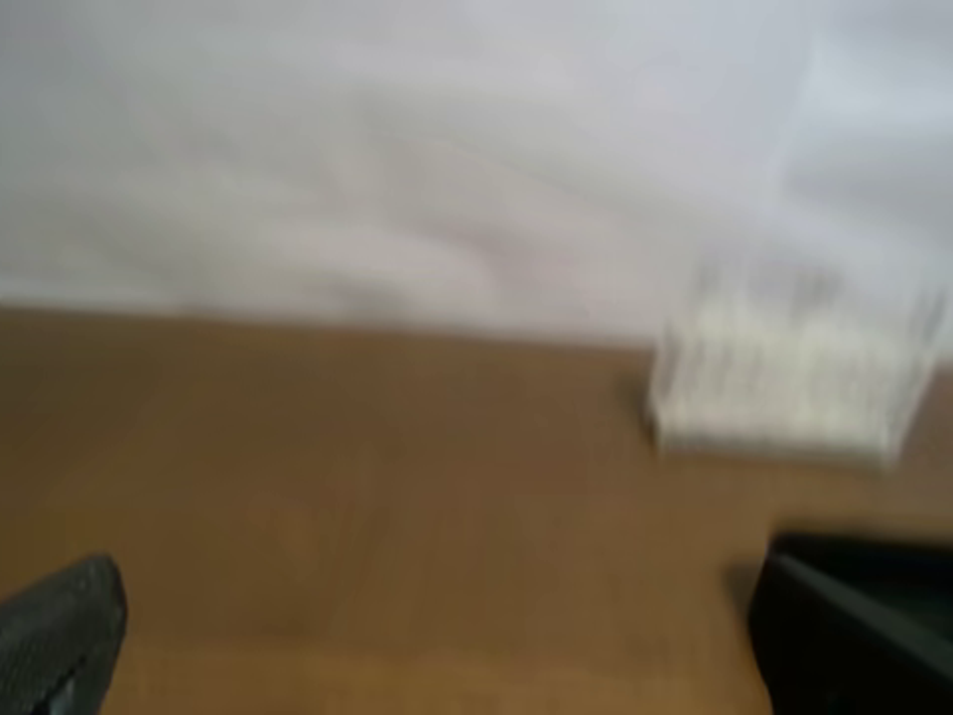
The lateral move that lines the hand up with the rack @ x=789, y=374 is 24.1 centimeters to the right.
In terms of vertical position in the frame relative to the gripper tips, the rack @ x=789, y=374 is further up.
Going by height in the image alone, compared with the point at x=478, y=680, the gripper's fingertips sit higher.
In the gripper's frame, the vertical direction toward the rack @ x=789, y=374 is down.
